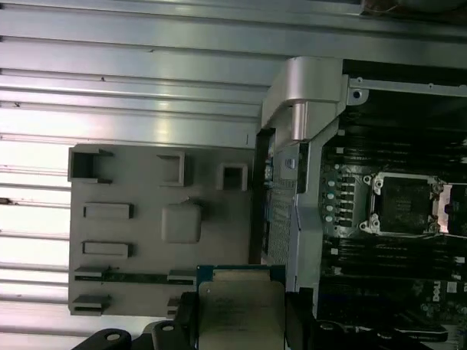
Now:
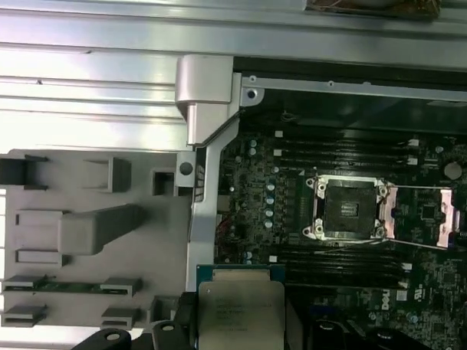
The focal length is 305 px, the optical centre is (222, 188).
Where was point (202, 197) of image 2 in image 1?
[303, 189]
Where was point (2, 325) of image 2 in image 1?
[72, 313]
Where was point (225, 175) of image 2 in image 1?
hidden
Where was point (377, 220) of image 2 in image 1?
[430, 216]
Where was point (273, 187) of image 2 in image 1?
[333, 183]
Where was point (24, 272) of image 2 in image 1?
[89, 263]
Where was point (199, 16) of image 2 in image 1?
[260, 18]
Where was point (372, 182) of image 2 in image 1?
[425, 180]
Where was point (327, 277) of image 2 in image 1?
[381, 270]
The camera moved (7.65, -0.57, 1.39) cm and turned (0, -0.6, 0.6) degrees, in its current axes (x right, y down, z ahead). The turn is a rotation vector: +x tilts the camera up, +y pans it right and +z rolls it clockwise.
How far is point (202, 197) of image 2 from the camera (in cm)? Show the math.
Match in image 1: (303, 189)
Lens distortion: small
With the camera's turn undone = (303, 189) rotated by (0, 0.6, -0.6) degrees = (306, 188)
Disparity in x = 306 − 202 = 104 px
Pixels from centre = 306 − 222 = 84 px
Depth = (focal length × move right − pixels from centre × move ahead) ÷ disparity = (305 × 7.65 − 84 × 1.39) ÷ 104 = (2333.25 − 116.76) ÷ 104 = 2216.49 ÷ 104 = 21.3 cm
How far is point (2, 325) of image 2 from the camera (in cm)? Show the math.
Match in image 1: (72, 313)
Lens distortion: small
With the camera's turn undone = (72, 313) rotated by (0, 0.6, -0.6) degrees = (77, 314)
Disparity in x = 77 − 2 = 75 px
Pixels from centre = 77 − 222 = -145 px
Depth = (focal length × move right − pixels from centre × move ahead) ÷ disparity = (305 × 7.65 − (-145) × 1.39) ÷ 75 = (2333.25 − (-201.55)) ÷ 75 = 2534.8 ÷ 75 = 33.8 cm
